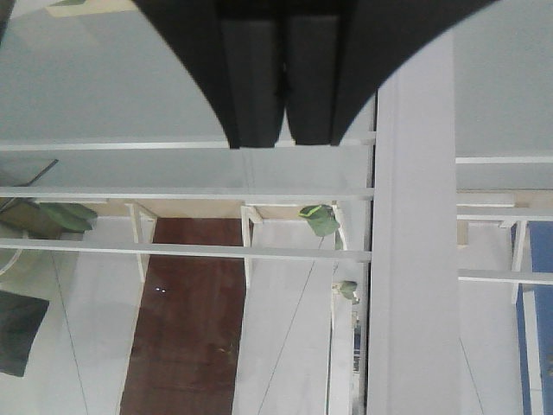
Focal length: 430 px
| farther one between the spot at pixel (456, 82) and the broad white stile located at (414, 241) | the spot at pixel (456, 82) |
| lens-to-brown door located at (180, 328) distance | 47.4 cm |
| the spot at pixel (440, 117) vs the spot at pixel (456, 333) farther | the spot at pixel (440, 117) |
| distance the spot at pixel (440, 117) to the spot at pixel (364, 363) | 26.5 cm |
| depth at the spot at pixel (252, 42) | 7.8 cm |
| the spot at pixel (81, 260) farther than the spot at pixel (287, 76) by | 40.6 cm |
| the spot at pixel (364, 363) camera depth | 41.7 cm |
